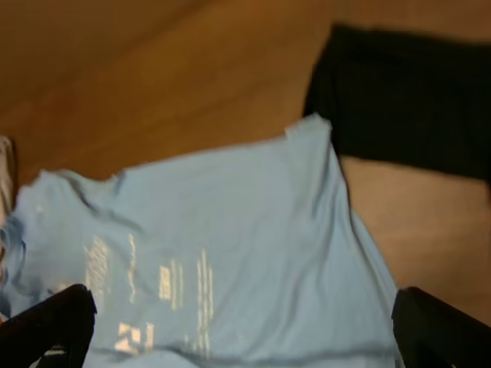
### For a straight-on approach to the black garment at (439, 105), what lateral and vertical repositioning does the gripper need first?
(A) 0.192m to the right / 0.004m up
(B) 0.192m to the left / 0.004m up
A

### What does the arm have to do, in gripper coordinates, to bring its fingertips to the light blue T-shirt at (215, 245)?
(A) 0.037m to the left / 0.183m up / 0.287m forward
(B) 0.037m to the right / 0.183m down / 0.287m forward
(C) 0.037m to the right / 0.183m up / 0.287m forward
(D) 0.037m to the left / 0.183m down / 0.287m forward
D

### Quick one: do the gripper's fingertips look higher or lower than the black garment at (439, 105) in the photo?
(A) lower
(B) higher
A

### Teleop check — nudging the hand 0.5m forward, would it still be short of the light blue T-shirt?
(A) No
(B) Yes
A

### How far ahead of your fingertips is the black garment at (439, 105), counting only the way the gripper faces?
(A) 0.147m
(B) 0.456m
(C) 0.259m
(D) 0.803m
C

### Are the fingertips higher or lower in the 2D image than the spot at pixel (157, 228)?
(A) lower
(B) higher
A

